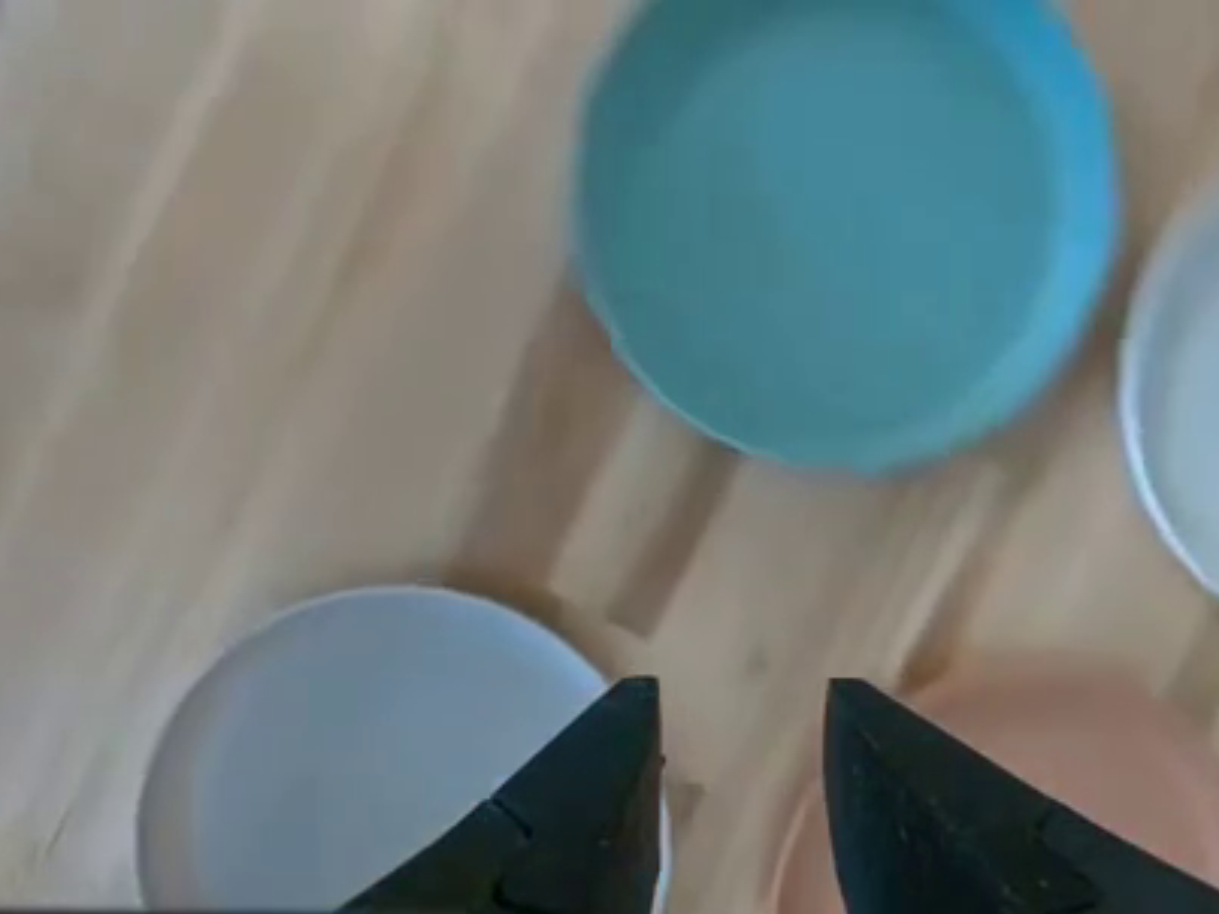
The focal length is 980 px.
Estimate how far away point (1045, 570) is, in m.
0.365
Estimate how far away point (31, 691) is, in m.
0.351
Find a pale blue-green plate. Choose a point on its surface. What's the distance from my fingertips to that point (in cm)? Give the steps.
Where the fingertips would meet: pixel (756, 724), depth ~ 11.0 cm
Pale blue-green plate: pixel (845, 213), depth ~ 34.9 cm
Ahead = object depth - fingertip depth = 34.9 - 11.0 = 23.9 cm
Right of the fingertips ~ 5.4 cm
Down from the fingertips ~ -14.0 cm
Straight-line distance = sqrt(ahead**2 + right**2 + down**2) = sqrt(23.9**2 + 5.4**2 + (-14.0)**2) = 28.2 cm
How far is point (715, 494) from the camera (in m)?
0.357
